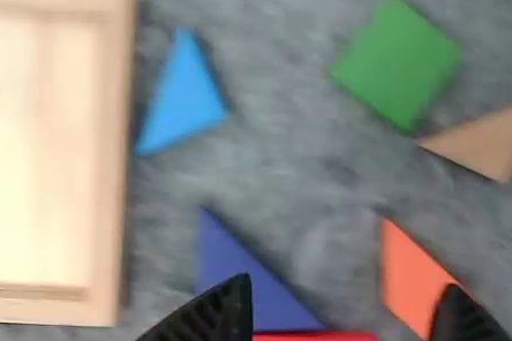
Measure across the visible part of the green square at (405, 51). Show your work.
Actual span ≈ 3.7 cm
Edge pixels: (367, 104), (427, 21)
Span in pixels = √((427 − 367)² + (104 − 21)²) = 102 px
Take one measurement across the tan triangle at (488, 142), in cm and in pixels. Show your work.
Actual span ≈ 2.7 cm
Edge pixels: (479, 118), (503, 182)
Span in pixels = √((503 − 479)² + (182 − 118)²) = 68 px
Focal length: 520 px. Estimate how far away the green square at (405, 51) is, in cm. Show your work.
Depth = focal length × actual span ÷ span in pixels = 520 × 3.7 ÷ 102 = 18.9 cm
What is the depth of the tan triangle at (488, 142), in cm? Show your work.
Depth = focal length × actual span ÷ span in pixels = 520 × 2.7 ÷ 68 = 20.6 cm
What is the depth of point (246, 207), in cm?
20.4
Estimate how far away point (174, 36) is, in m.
0.195
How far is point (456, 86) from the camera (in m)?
0.202
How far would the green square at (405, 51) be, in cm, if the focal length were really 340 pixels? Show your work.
Depth = focal length × actual span ÷ span in pixels = 340 × 3.7 ÷ 102 = 12.3 cm
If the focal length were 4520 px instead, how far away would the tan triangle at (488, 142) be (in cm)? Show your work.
Depth = focal length × actual span ÷ span in pixels = 4520 × 2.7 ÷ 68 = 179.5 cm
